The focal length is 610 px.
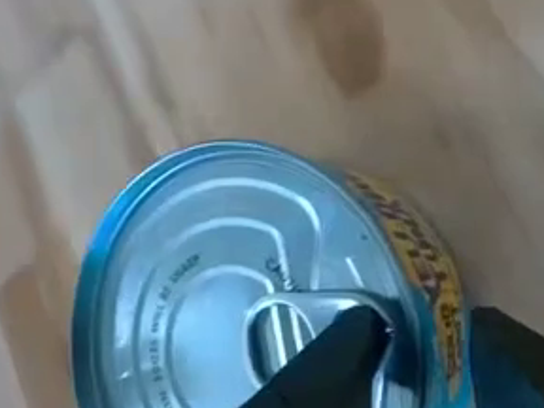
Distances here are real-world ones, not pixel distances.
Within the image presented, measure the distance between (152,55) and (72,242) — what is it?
5.1 cm

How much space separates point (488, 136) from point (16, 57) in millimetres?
126

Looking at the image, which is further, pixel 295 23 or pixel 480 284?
pixel 295 23

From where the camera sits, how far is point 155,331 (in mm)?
121

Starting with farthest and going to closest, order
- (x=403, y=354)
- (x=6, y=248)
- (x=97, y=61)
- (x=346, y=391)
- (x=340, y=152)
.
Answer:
1. (x=6, y=248)
2. (x=97, y=61)
3. (x=340, y=152)
4. (x=403, y=354)
5. (x=346, y=391)

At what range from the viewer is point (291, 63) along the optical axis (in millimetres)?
126

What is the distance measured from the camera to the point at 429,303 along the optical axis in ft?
0.332

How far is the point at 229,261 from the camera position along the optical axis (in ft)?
0.372

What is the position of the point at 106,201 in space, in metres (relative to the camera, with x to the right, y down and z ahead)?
(-0.039, 0.000, 0.156)

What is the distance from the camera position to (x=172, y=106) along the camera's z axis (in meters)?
0.143

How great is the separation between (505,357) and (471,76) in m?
0.051

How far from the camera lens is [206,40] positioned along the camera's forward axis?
138mm

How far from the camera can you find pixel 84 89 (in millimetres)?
159

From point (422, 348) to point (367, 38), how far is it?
59 millimetres

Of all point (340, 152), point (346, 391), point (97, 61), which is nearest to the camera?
point (346, 391)

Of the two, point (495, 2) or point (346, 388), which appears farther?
point (495, 2)

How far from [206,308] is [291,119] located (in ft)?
0.135

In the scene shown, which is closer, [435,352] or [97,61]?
[435,352]

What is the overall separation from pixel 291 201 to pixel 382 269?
0.020m

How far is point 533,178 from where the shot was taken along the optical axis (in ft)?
0.326

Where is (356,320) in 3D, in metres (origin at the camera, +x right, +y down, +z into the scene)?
(0.014, 0.019, 0.096)

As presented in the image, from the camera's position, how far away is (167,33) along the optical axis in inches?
5.66

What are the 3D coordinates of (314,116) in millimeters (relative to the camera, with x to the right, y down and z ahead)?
(9, -17, 123)
